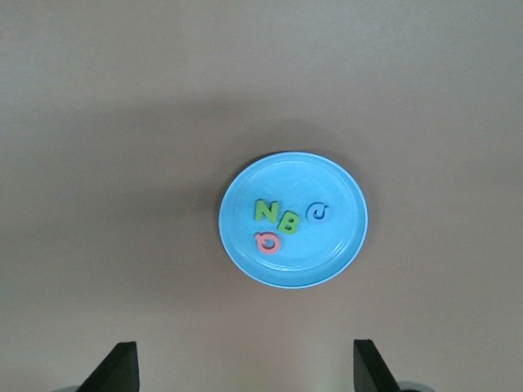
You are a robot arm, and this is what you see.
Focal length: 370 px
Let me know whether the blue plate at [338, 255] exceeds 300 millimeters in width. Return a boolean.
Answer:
False
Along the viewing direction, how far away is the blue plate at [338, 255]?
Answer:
519 millimeters.
